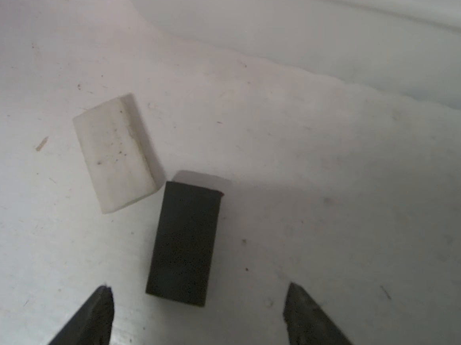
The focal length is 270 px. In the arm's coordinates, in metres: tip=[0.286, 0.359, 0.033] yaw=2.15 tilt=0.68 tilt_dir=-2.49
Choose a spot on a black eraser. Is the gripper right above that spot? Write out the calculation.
Black eraser: at (184, 243)
Where the gripper would land: (200, 289)
Error right in the image ≈ -0.007 m
Error up in the image ≈ 0.017 m
Image right, in the arm's axes = (cos(yaw), sin(yaw)) = (cos(2.15), sin(2.15)) = (-0.547, 0.837)
Image up, in the arm's axes = (-sin(yaw), cos(yaw)) = (-0.837, -0.547)
Move = error right · image right + error up · image up = -0.007 · (-0.547, 0.837) + 0.017 · (-0.837, -0.547) = (-0.010, -0.015) m
Target = tip + move = (0.286, 0.359) + (-0.010, -0.015) = (0.276, 0.344) m
Length of the move = √((-0.010)² + (-0.015)²) = 0.018 m
Lined up (within 0.02 m)? 0.018 < 0.02, so yes
